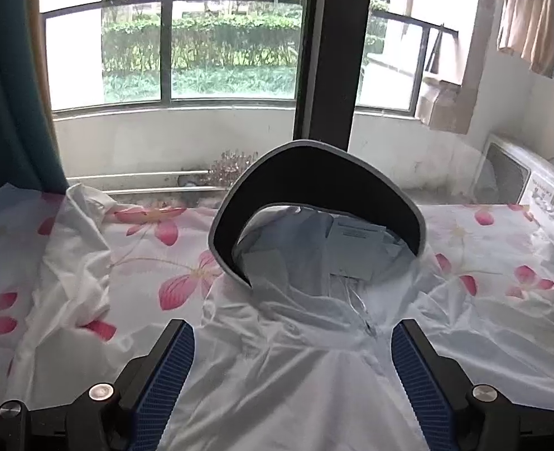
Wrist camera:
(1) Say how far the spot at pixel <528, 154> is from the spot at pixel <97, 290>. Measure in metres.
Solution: 2.2 m
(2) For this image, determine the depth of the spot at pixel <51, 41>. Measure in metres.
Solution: 1.3 m
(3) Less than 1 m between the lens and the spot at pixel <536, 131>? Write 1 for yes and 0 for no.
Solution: 0
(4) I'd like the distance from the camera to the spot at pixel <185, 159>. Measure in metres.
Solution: 1.7 m
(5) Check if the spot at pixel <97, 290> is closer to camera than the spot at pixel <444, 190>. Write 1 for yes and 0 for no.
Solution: 1
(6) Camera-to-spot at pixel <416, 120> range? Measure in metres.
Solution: 1.9 m
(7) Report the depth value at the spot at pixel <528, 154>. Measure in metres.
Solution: 1.6 m
